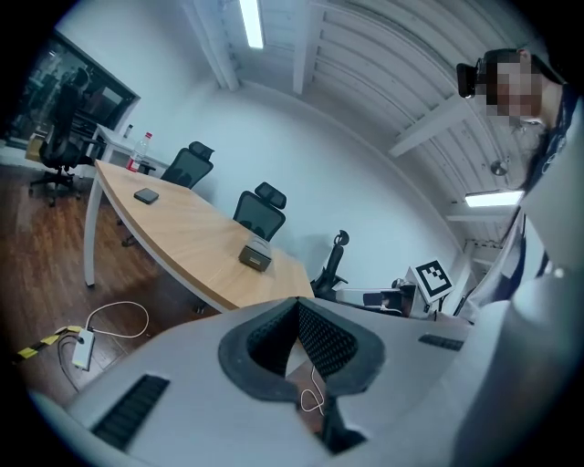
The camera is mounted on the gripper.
> Tell me the distance from the camera to point 349,272.
Around 1.96m.
> For the log: distance between point 273,124 and point 351,248?
Around 2.20m.
> Would you say point 246,233 is behind point 351,248, depth-wise, from the camera's view? Yes or no?
No.
